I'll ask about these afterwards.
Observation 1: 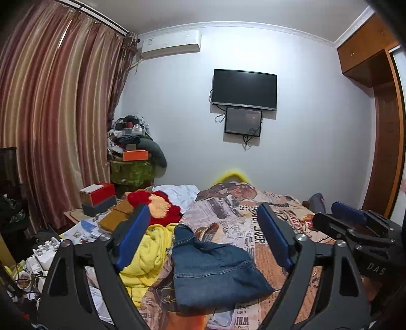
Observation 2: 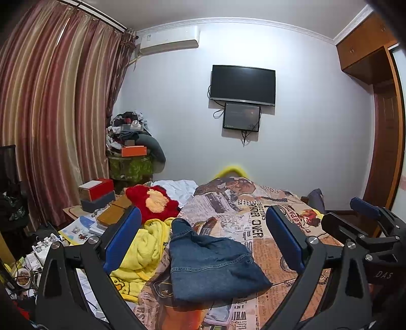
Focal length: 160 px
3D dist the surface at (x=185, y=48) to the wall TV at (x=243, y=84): 95 centimetres
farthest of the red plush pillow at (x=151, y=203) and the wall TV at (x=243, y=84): The wall TV
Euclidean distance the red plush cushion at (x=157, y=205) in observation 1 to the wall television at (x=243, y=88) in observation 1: 152 centimetres
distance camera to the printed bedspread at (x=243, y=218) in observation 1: 73 centimetres
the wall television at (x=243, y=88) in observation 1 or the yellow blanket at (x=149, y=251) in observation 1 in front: The yellow blanket
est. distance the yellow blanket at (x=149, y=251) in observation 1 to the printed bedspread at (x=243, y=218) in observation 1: 49 centimetres
